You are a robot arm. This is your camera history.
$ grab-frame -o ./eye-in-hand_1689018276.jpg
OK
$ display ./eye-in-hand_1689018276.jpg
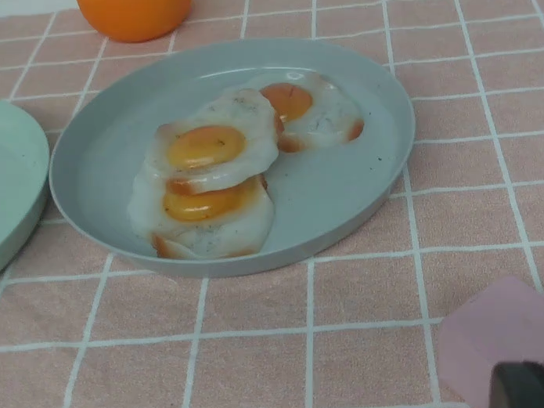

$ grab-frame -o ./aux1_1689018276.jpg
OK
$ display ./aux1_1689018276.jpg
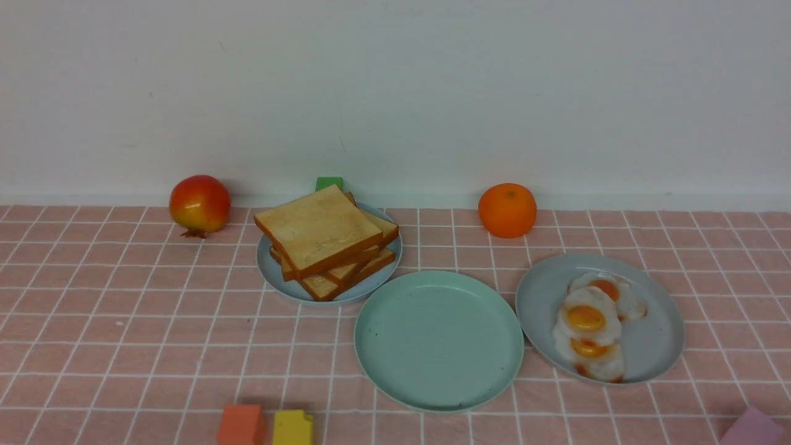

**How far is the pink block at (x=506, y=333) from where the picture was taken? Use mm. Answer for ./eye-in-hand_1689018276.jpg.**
228 millimeters

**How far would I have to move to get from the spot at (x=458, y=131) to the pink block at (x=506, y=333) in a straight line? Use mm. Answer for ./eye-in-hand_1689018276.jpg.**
166 millimeters

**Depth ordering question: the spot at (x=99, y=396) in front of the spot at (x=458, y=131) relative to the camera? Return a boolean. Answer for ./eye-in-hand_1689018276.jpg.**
true

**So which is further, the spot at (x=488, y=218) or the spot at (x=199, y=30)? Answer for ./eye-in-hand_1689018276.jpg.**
the spot at (x=199, y=30)

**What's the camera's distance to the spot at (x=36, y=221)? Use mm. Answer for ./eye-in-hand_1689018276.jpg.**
352 millimeters

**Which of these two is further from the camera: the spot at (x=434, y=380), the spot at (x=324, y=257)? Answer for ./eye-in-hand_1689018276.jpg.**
the spot at (x=324, y=257)

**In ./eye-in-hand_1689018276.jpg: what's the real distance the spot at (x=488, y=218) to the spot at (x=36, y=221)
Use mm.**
216 millimeters

